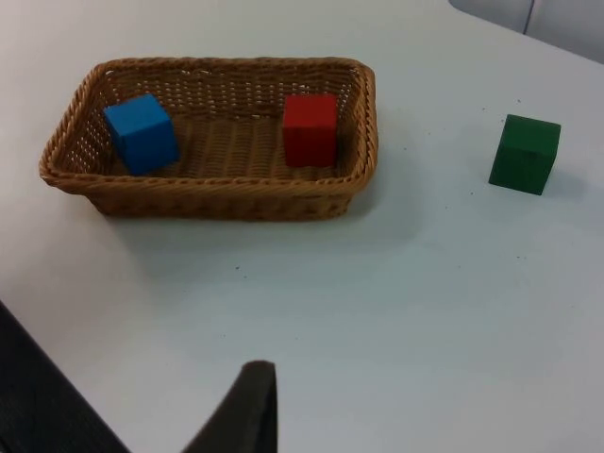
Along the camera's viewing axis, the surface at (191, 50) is 0.734 metres out.
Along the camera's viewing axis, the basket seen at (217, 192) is 0.479 metres out.
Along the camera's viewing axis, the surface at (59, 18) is 0.794 metres out.
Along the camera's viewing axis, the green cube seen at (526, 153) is 0.525 metres out.
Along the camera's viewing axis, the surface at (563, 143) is 0.602 metres out.
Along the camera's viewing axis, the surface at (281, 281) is 0.490 metres out.
